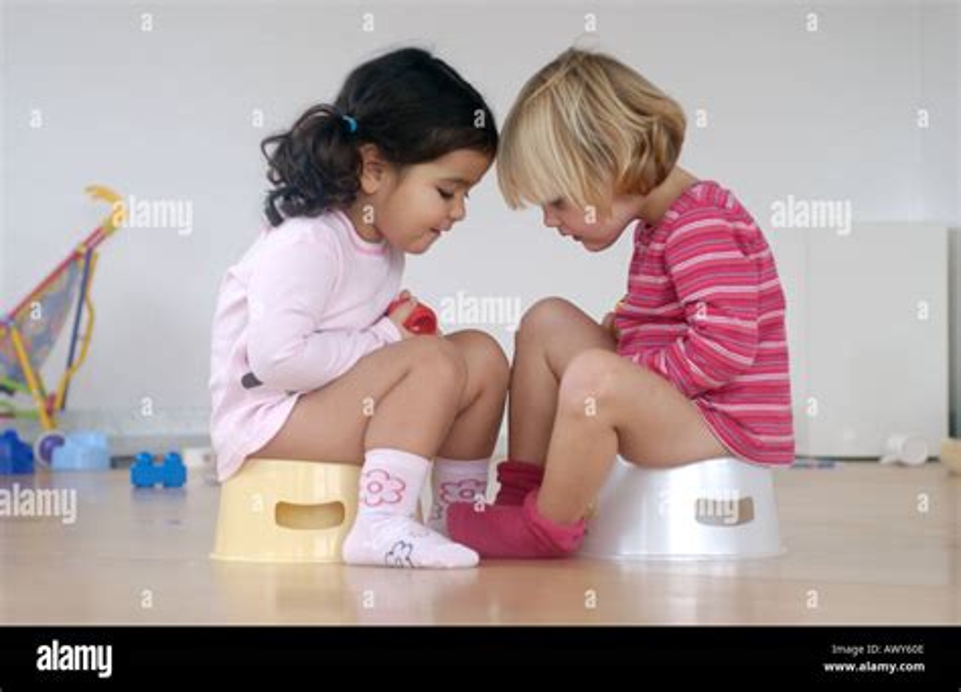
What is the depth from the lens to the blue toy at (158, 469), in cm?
294.7
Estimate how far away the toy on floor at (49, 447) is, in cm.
352.1
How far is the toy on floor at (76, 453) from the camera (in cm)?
346.9
